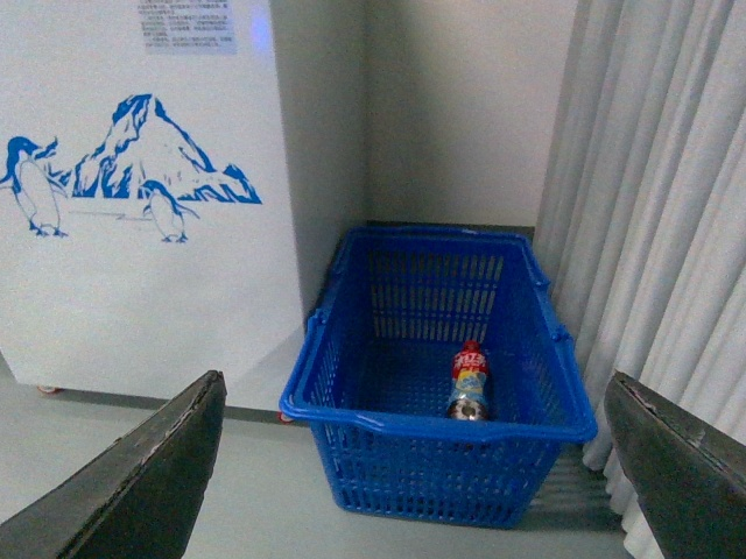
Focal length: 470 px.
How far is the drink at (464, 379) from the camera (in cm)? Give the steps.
True size ≈ 5.4 cm
Edge pixels: (452, 379), (485, 380)
Apparent size = √((485 − 452)² + (380 − 379)²) = 33 px
Depth = focal length × true size / apparent size = 470 × 5.4 / 33 = 76.9 cm
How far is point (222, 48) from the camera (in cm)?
46.2
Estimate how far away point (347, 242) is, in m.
0.79
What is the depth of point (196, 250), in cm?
59.1
